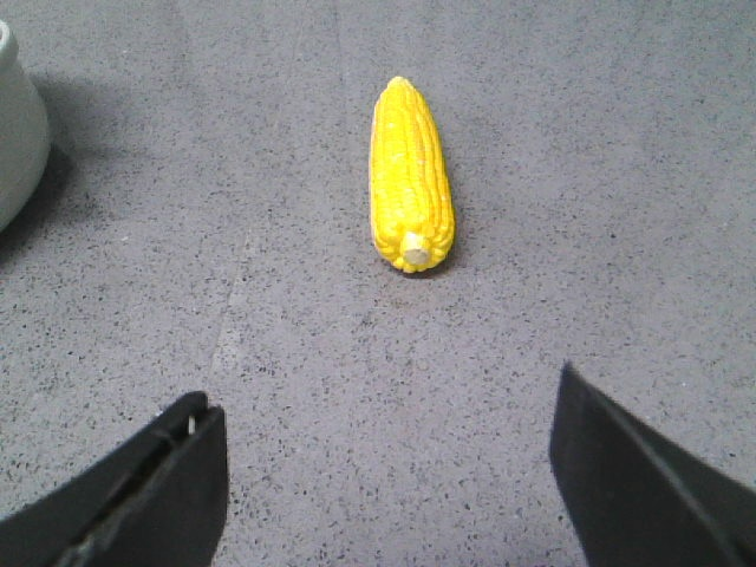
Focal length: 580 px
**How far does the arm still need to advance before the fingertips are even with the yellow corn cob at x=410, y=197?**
That'd be 0.233 metres.

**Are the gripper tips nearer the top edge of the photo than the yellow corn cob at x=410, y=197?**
No.

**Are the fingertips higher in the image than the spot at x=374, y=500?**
Yes.

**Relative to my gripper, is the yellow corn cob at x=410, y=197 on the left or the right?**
Right, as far as I can tell.

